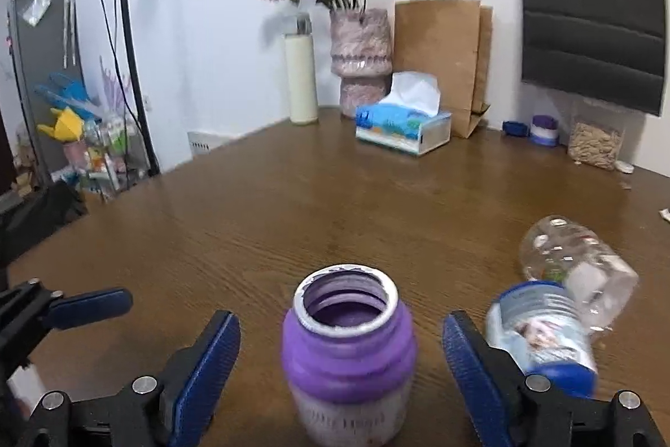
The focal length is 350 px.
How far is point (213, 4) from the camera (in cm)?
93.3
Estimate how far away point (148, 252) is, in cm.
33.5
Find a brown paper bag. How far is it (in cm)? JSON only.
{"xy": [442, 38], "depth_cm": 56.5}
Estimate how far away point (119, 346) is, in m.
0.22
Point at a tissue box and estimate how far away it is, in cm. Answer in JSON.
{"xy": [385, 124], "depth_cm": 53.4}
